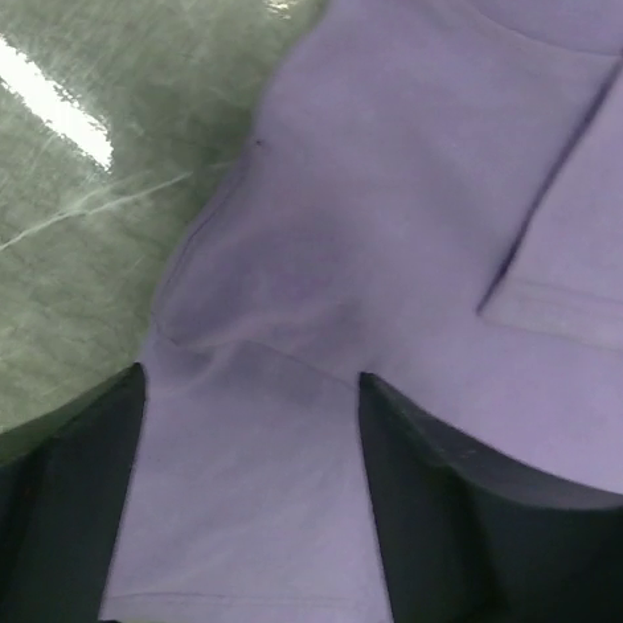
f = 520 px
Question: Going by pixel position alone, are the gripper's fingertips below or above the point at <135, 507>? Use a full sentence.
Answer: The gripper's fingertips appear above the point at <135, 507> in the photo.

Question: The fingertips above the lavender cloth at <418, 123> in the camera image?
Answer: No.

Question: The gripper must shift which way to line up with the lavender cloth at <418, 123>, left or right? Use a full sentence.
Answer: Relative to my fingers, the lavender cloth at <418, 123> is on my right.

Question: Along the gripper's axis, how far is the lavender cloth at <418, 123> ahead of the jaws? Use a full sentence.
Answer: In the gripper's forward direction, the gap from the tips to the lavender cloth at <418, 123> measures 71 mm.

